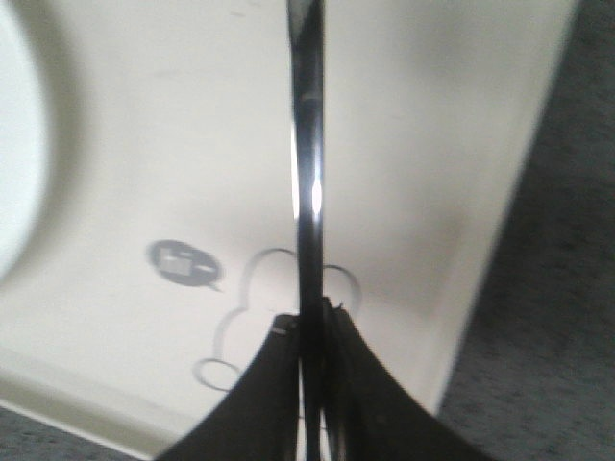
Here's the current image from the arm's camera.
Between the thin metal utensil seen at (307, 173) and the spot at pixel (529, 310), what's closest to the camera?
thin metal utensil seen at (307, 173)

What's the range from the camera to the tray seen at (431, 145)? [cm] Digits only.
18.6

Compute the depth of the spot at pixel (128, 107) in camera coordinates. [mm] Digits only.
193

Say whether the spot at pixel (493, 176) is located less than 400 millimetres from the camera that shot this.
Yes

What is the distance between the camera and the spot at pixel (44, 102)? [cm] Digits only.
19.4

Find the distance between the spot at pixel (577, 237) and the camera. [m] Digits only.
0.188

